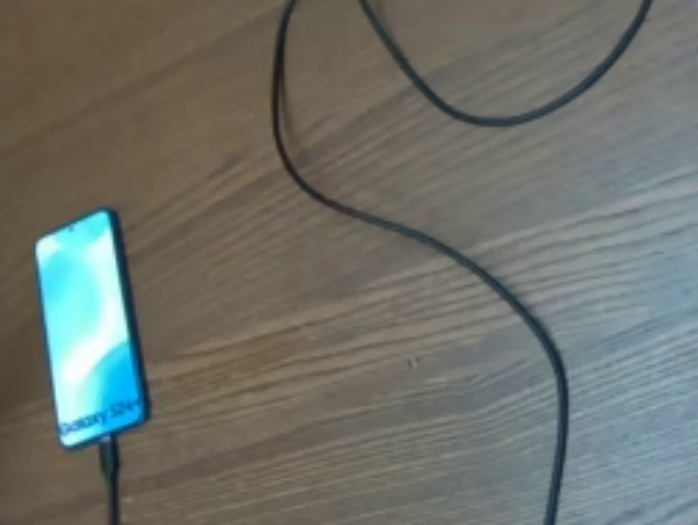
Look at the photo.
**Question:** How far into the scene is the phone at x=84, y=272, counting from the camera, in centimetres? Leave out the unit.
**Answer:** 65.2

